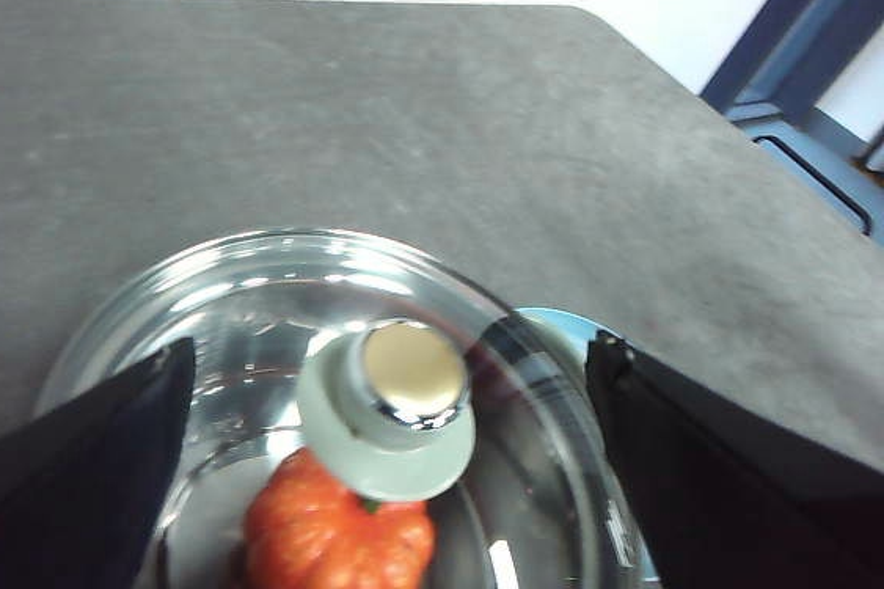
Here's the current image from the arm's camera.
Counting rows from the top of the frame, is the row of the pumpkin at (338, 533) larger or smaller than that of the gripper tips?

The row number is larger for the pumpkin at (338, 533).

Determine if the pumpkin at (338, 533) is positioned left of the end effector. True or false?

true

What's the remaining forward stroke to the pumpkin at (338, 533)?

Looks like 100 mm.

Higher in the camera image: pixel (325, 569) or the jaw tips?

In the camera image, the jaw tips appear higher than pixel (325, 569).

